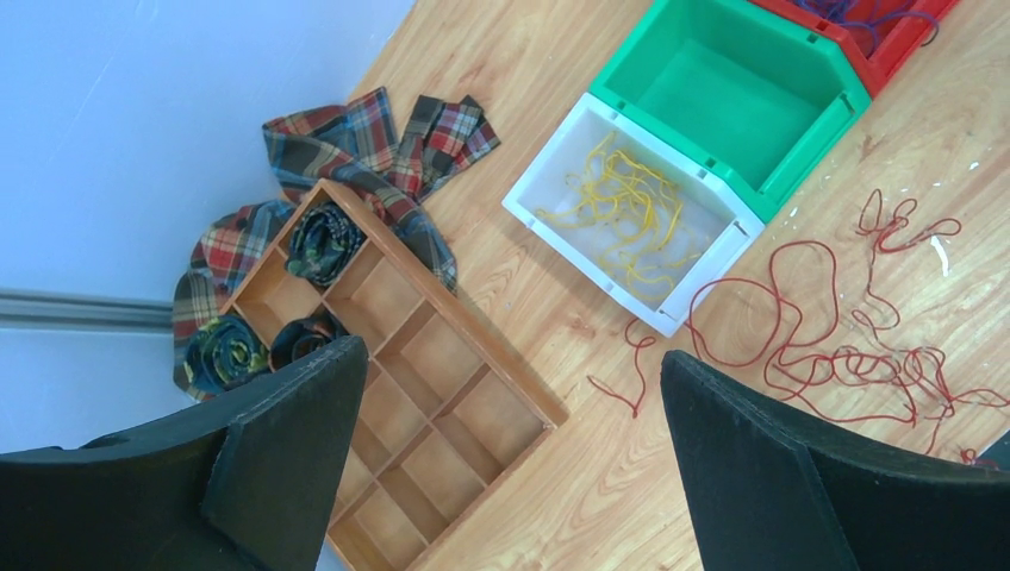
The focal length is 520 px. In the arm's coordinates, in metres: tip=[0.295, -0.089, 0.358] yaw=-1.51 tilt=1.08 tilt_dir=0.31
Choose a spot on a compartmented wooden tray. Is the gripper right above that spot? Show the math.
Compartmented wooden tray: at (457, 416)
Where the gripper would land: (675, 370)
Offset right in the picture ≈ -0.212 m
Offset up in the picture ≈ -0.051 m
Picture right, in the arm's axes = (cos(yaw), sin(yaw)) = (cos(-1.51), sin(-1.51)) = (0.061, -0.998)
Picture up, in the arm's axes = (-sin(yaw), cos(yaw)) = (0.998, 0.061)
Move = offset right × picture right + offset up × picture up = -0.212 × (0.061, -0.998) + (-0.051) × (0.998, 0.061) = (-0.064, 0.208) m
New position = tip + move = (0.295, -0.089) + (-0.064, 0.208) = (0.231, 0.119) m
Length of the move = √((-0.064)² + 0.208²) = 0.218 m
Lined up (within 0.02 m)? 0.218 ≥ 0.02, so no
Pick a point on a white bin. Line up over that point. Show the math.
White bin: at (727, 217)
Where the gripper would land: (675, 370)
Offset right in the picture ≈ 0.050 m
Offset up in the picture ≈ 0.125 m
Picture right, in the arm's axes = (cos(yaw), sin(yaw)) = (cos(-1.51), sin(-1.51)) = (0.061, -0.998)
Picture up, in the arm's axes = (-sin(yaw), cos(yaw)) = (0.998, 0.061)
Move = offset right × picture right + offset up × picture up = 0.050 × (0.061, -0.998) + 0.125 × (0.998, 0.061) = (0.128, -0.042) m
New position = tip + move = (0.295, -0.089) + (0.128, -0.042) = (0.423, -0.131) m
Length of the move = √(0.128² + (-0.042)²) = 0.135 m
Lined up before moving (within 0.02 m)? 0.135 ≥ 0.02, so no
